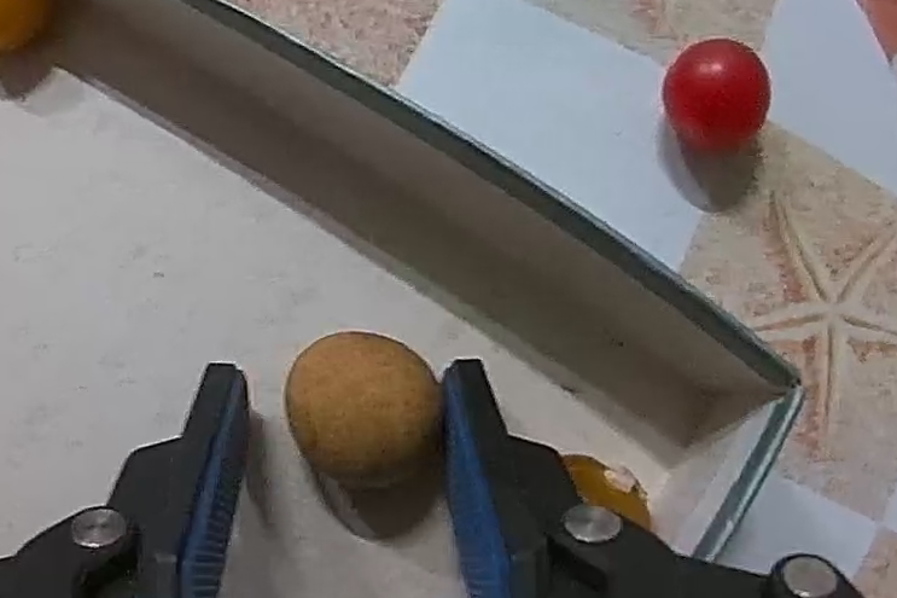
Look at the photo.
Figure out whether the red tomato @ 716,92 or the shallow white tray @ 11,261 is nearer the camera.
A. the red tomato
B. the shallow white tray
A
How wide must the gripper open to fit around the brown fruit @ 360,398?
2.4 cm
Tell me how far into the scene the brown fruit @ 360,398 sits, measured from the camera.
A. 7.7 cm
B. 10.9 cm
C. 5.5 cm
B
